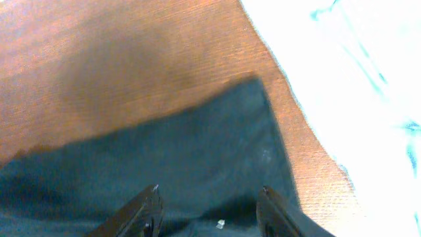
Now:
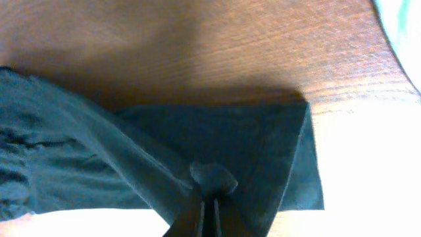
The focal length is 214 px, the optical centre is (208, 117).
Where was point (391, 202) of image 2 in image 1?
out of view
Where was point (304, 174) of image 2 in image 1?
out of view
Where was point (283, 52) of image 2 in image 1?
hidden
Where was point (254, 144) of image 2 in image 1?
out of view
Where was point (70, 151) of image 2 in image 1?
out of view
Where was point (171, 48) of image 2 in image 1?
[184, 179]
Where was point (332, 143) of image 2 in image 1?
out of view
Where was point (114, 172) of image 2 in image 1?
out of view
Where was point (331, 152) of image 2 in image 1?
out of view
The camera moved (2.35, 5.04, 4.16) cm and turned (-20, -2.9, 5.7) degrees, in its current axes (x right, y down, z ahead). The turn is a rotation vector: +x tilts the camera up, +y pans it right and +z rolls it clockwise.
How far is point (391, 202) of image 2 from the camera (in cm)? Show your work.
Same point in image 1: out of view, so can't triangulate
Depth by eye ≈ 17.0 cm
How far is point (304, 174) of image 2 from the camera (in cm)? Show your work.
Same point in image 1: out of view, so can't triangulate
Depth by eye ≈ 18.9 cm
